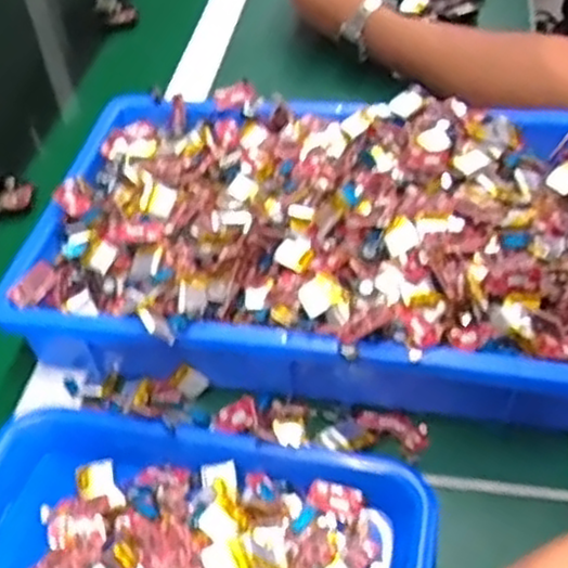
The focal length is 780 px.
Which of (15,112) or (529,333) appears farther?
(15,112)

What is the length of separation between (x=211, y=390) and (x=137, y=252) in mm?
98

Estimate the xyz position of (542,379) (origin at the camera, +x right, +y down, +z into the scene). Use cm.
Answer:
(13.2, 5.0, 40.8)

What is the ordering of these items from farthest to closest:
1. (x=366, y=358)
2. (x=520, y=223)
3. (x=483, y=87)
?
1. (x=483, y=87)
2. (x=520, y=223)
3. (x=366, y=358)

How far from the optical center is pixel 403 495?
1.317 feet

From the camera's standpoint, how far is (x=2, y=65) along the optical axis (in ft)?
4.25

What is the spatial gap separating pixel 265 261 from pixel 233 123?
0.14 metres

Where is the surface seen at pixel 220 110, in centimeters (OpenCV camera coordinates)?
(-4.9, -13.1, 60.0)

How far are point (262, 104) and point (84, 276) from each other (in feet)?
0.64

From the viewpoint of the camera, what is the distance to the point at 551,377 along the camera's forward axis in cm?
40.7

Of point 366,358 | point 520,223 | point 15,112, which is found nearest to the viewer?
point 366,358

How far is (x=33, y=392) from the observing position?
49.1 centimetres

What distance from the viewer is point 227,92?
1.955 ft

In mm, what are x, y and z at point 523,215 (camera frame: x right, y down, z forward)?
(138, -39, 468)

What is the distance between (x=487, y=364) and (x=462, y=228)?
83mm

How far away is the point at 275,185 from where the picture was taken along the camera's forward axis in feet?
1.75

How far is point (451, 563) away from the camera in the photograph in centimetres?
47.9

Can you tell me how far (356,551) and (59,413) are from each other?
186 millimetres

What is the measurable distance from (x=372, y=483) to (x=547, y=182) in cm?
25.5

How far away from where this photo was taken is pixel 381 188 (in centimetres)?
49.3

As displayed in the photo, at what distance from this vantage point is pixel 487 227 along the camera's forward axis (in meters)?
0.46

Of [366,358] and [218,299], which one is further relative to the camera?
[218,299]

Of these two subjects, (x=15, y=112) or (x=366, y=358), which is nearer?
(x=366, y=358)
